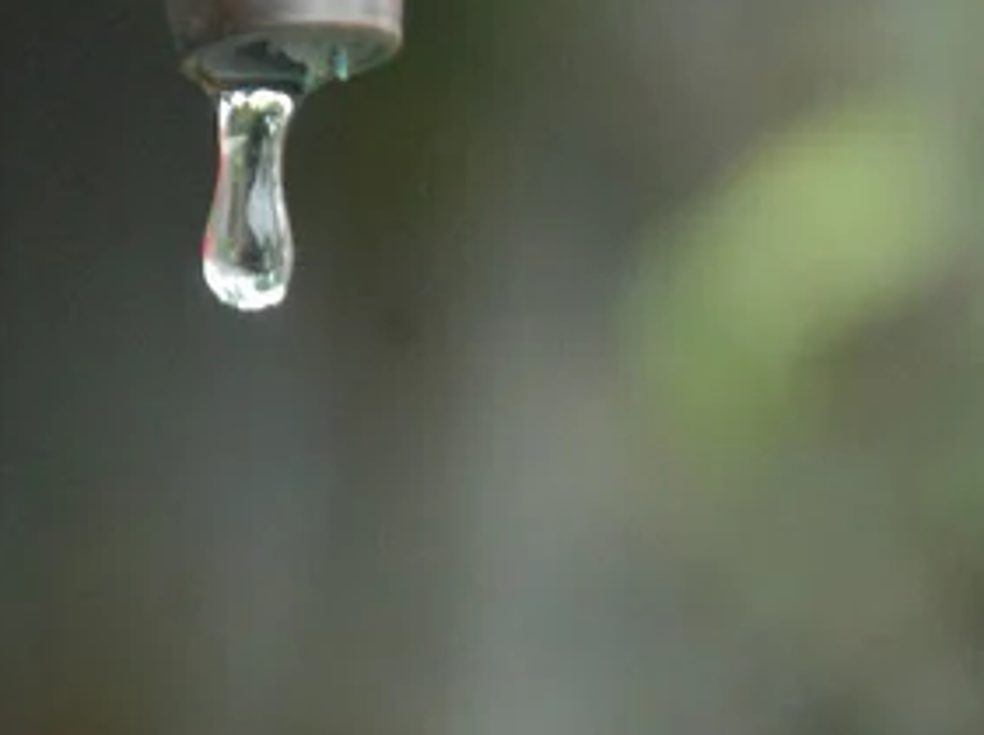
Need to know how long the dripping water is before moving on.
1. 1 cm 2. 4 cm 3. 2 cm
3. 2 cm

Tell me how far into the scene the dripping water sits, measured from the camera.
1. 20 cm 2. 36 cm
2. 36 cm

